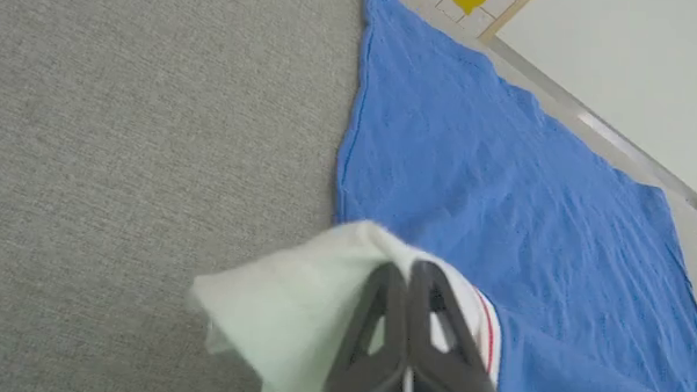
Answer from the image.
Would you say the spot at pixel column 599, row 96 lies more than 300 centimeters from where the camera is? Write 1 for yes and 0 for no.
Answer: 0
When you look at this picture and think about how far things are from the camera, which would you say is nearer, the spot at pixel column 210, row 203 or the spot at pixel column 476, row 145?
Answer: The spot at pixel column 210, row 203
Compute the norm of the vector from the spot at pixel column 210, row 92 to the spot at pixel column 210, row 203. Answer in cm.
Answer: 5.9 centimeters
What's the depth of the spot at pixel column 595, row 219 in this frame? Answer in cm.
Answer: 42.3 centimeters
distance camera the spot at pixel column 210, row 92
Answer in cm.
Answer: 27.1 centimeters
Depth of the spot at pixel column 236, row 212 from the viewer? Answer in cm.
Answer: 24.6 centimeters
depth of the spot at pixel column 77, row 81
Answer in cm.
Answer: 23.5 centimeters
